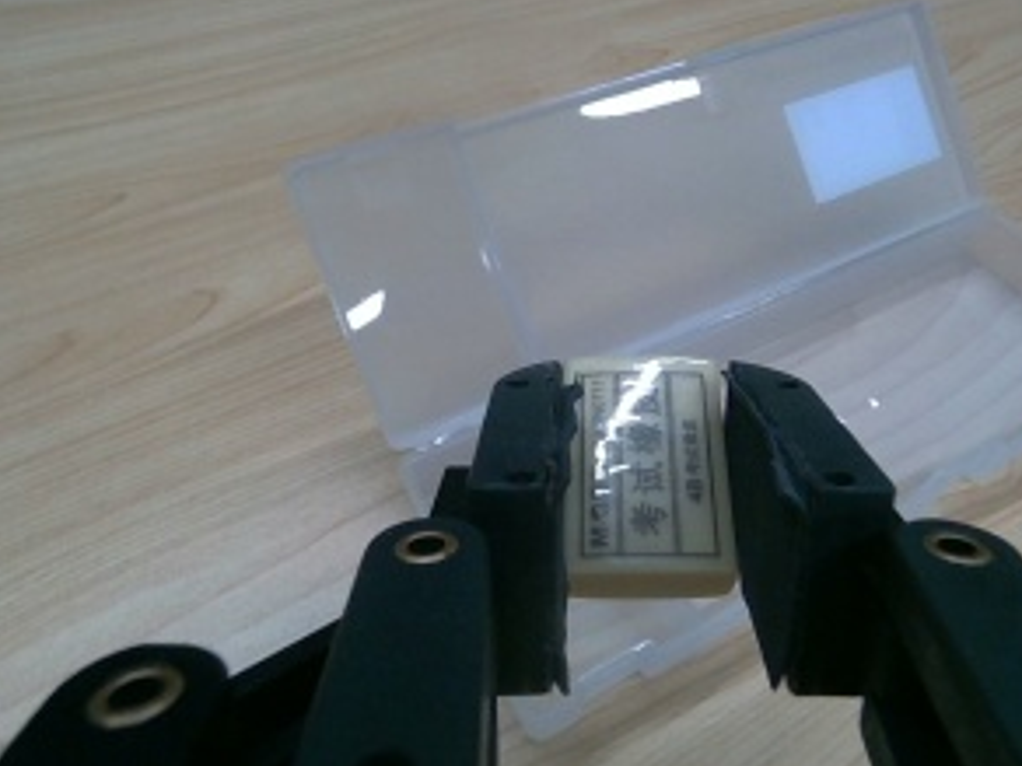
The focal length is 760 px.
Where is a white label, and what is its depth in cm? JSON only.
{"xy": [869, 131], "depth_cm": 24.3}
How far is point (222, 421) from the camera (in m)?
0.21
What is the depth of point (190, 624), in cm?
17.8
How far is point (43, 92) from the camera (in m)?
0.31
